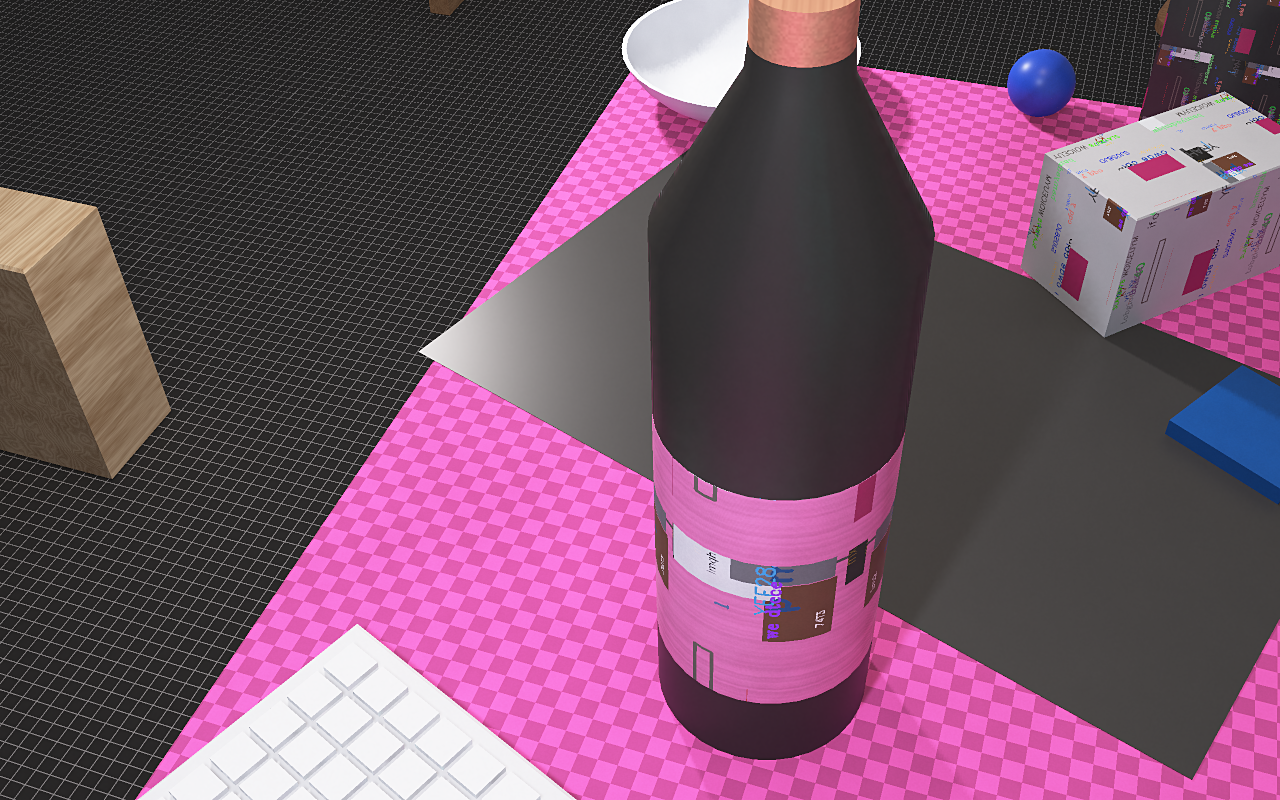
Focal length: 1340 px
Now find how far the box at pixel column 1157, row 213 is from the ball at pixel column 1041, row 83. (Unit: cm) Roughly 21.1 cm
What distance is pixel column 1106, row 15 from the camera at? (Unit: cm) Roughly 285.6 cm
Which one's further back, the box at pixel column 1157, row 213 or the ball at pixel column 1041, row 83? The ball
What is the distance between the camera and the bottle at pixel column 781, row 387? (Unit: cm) Roughly 40.1 cm
